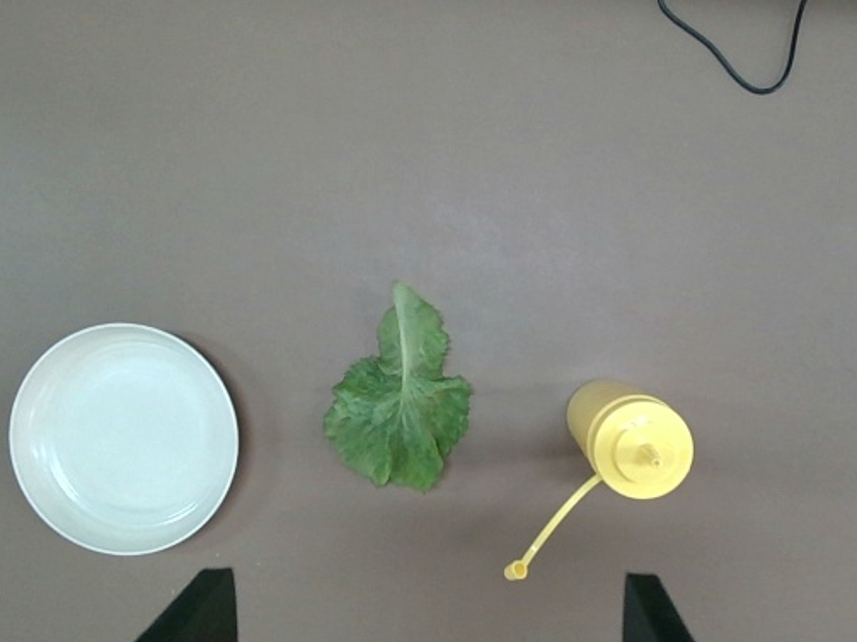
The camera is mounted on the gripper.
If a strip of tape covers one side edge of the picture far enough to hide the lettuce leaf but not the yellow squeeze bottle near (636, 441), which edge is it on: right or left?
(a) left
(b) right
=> (a)
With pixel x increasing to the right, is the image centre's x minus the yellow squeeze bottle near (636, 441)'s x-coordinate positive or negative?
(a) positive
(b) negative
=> (b)
